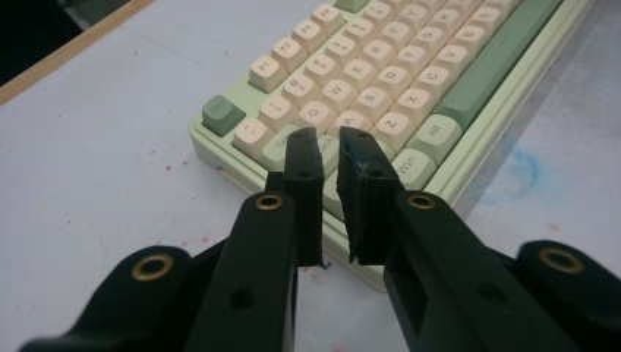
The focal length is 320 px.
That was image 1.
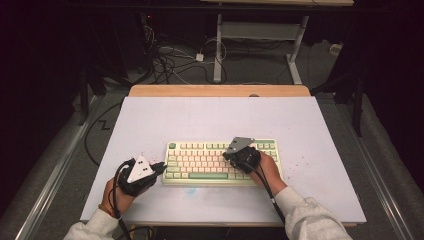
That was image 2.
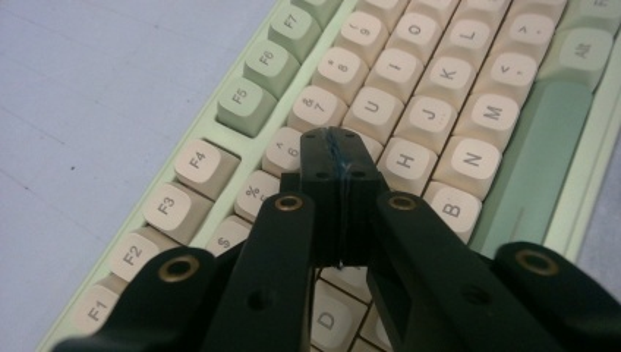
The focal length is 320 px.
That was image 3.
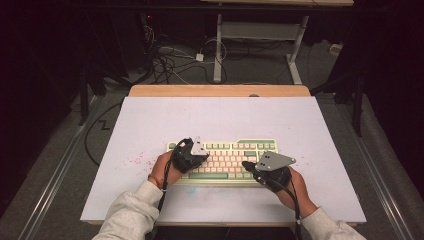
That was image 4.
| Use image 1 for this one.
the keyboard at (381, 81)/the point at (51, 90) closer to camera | keyboard at (381, 81) |
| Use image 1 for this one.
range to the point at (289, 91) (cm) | 17.3 |
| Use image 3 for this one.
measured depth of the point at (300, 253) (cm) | 6.1 |
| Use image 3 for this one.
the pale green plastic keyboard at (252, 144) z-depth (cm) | 12.2 |
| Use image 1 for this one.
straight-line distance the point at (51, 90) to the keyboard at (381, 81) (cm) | 32.1 |
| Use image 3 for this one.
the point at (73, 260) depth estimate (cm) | 15.3 |
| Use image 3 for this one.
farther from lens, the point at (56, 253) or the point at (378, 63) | point at (56, 253) |
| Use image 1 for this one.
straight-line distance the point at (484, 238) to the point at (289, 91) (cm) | 12.1 |
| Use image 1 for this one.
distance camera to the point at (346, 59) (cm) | 18.3 |
